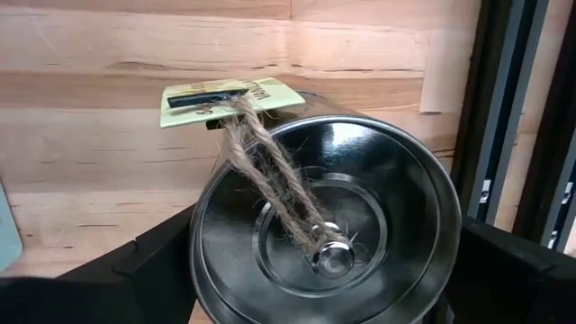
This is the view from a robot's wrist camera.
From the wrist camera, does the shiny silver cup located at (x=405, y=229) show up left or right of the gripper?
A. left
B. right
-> B. right
